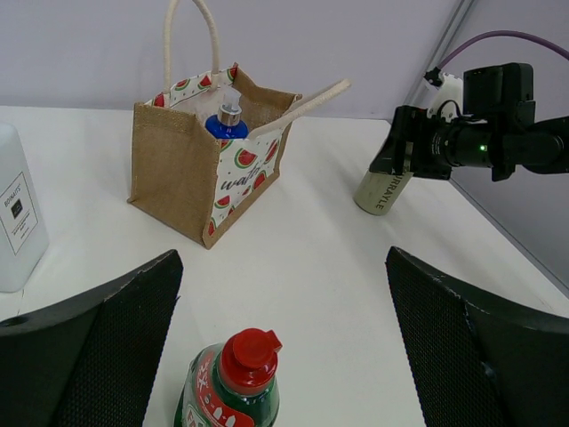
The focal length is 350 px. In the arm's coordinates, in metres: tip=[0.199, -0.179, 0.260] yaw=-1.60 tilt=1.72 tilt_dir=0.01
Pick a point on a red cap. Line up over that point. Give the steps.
Red cap: pixel (250, 360)
Going straight down, the gripper lands at: (257, 324)
Error right in the image ≈ -0.002 m
Error up in the image ≈ -0.020 m
Image right, in the arm's axes = (cos(yaw), sin(yaw)) = (cos(-1.60), sin(-1.60)) = (-0.029, -1.000)
Image up, in the arm's axes = (-sin(yaw), cos(yaw)) = (1.000, -0.029)
Move = error right · image right + error up · image up = -0.002 · (-0.029, -1.000) + (-0.020) · (1.000, -0.029) = (-0.020, 0.003) m
New position = tip + move = (0.199, -0.179) + (-0.020, 0.003) = (0.179, -0.176) m
Length of the move = √((-0.020)² + 0.003²) = 0.02022 m
Lined up already (within 0.02 m)? 0.02022 ≥ 0.02, so no
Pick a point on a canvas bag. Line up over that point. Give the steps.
Canvas bag: pixel (196, 181)
Going straight down, the gripper lands at: (257, 324)
Error right in the image ≈ -0.068 m
Error up in the image ≈ 0.242 m
Image right, in the arm's axes = (cos(yaw), sin(yaw)) = (cos(-1.60), sin(-1.60)) = (-0.029, -1.000)
Image up, in the arm's axes = (-sin(yaw), cos(yaw)) = (1.000, -0.029)
Move = error right · image right + error up · image up = -0.068 · (-0.029, -1.000) + 0.242 · (1.000, -0.029) = (0.244, 0.061) m
New position = tip + move = (0.199, -0.179) + (0.244, 0.061) = (0.443, -0.118) m
Length of the move = √(0.244² + 0.061²) = 0.252 m
Lined up already (within 0.02 m)? 0.252 ≥ 0.02, so no
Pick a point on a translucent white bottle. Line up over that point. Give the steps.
Translucent white bottle: pixel (22, 227)
Going straight down, the gripper lands at: (257, 324)
Error right in the image ≈ -0.216 m
Error up in the image ≈ 0.145 m
Image right, in the arm's axes = (cos(yaw), sin(yaw)) = (cos(-1.60), sin(-1.60)) = (-0.029, -1.000)
Image up, in the arm's axes = (-sin(yaw), cos(yaw)) = (1.000, -0.029)
Move = error right · image right + error up · image up = -0.216 · (-0.029, -1.000) + 0.145 · (1.000, -0.029) = (0.151, 0.212) m
New position = tip + move = (0.199, -0.179) + (0.151, 0.212) = (0.350, 0.033) m
Length of the move = √(0.151² + 0.212²) = 0.260 m
Lined up already (within 0.02 m)? 0.260 ≥ 0.02, so no
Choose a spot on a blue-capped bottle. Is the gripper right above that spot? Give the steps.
Blue-capped bottle: pixel (226, 124)
Going straight down, the gripper lands at: (257, 324)
Error right in the image ≈ -0.047 m
Error up in the image ≈ 0.300 m
Image right, in the arm's axes = (cos(yaw), sin(yaw)) = (cos(-1.60), sin(-1.60)) = (-0.029, -1.000)
Image up, in the arm's axes = (-sin(yaw), cos(yaw)) = (1.000, -0.029)
Move = error right · image right + error up · image up = -0.047 · (-0.029, -1.000) + 0.300 · (1.000, -0.029) = (0.301, 0.038) m
New position = tip + move = (0.199, -0.179) + (0.301, 0.038) = (0.500, -0.141) m
Length of the move = √(0.301² + 0.038²) = 0.303 m
Lined up (within 0.02 m)? 0.303 ≥ 0.02, so no
